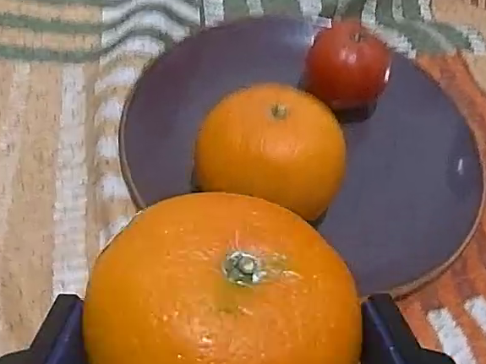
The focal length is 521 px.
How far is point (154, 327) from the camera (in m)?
0.091
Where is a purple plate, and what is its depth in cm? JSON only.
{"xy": [404, 176], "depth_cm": 26.4}
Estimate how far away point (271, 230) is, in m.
0.105
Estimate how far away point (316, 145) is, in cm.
22.0
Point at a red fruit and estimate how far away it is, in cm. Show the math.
Pixel: (347, 66)
Edge pixels: (313, 41), (381, 95)
Apparent size = √((381 - 313)² + (95 - 41)²) = 87 px
Actual size ≈ 4.7 cm
Depth = focal length × actual size / apparent size = 521 × 4.7 / 87 = 28.1 cm
